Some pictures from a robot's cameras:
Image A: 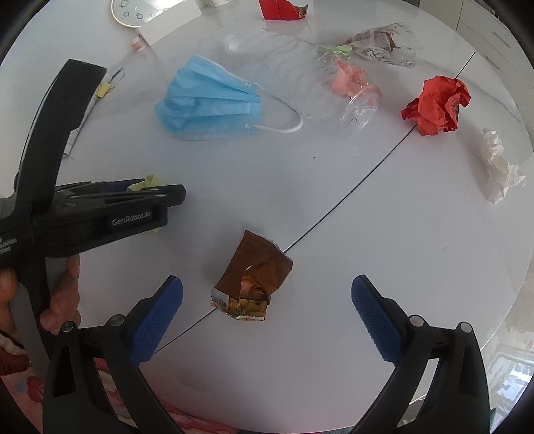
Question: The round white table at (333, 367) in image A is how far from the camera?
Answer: 127 millimeters

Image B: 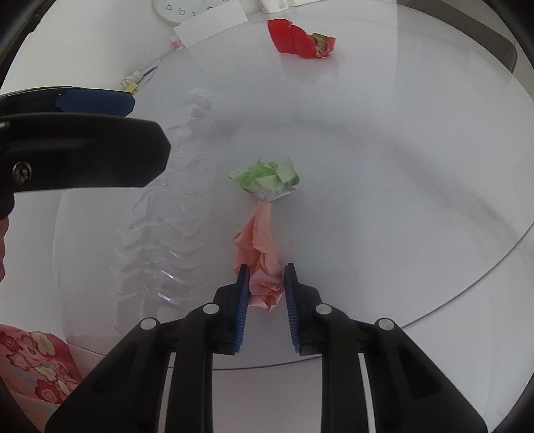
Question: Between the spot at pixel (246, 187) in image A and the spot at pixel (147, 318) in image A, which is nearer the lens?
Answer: the spot at pixel (147, 318) in image A

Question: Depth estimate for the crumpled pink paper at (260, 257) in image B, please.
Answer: 118 millimeters

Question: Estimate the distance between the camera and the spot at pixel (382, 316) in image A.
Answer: 70 millimeters

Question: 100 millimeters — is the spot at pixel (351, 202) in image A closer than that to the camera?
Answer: no

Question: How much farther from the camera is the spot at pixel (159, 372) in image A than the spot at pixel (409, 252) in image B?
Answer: 46 millimeters

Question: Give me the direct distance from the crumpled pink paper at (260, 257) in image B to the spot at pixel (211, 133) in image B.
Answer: 149 millimeters

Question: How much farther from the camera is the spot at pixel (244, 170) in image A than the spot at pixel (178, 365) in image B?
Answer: 134 millimeters

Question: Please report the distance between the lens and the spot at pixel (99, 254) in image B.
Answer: 204 millimeters

